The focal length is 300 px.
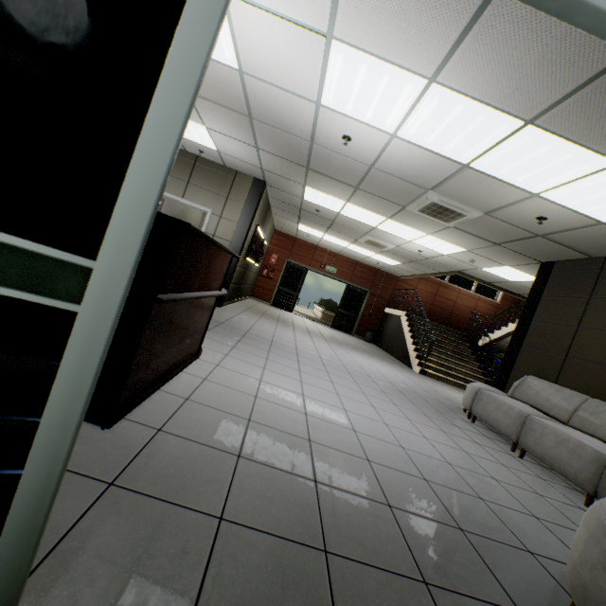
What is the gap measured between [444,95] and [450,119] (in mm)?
347

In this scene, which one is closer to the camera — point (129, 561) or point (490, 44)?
point (129, 561)

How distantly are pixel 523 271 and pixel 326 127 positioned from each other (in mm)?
5763

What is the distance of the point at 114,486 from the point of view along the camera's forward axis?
1.31 meters

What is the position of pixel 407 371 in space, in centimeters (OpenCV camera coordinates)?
(298, 196, 863)

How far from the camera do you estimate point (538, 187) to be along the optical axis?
3.74m

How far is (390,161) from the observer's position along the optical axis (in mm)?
4387

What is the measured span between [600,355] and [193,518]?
5688 mm

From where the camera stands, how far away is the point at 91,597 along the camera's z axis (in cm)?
90

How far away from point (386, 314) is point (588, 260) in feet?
29.2

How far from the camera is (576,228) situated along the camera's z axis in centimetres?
436

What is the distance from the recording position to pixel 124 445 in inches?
62.1

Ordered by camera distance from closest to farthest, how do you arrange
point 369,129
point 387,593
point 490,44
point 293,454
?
point 387,593
point 293,454
point 490,44
point 369,129

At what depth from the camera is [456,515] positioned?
6.86ft

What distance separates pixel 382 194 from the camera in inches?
222

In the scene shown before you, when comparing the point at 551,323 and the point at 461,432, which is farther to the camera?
the point at 551,323

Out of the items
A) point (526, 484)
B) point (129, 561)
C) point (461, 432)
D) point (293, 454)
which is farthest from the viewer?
point (461, 432)

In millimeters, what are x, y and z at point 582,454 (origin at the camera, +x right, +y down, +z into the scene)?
(3086, 1676, 3342)

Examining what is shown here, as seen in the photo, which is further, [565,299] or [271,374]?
[565,299]

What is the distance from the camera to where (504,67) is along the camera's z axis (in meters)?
2.40

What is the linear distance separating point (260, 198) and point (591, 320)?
6.87 m

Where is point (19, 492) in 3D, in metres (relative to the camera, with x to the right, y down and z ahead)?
(-0.69, 0.46, 0.73)

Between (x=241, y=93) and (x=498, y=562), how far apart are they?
5.28 meters
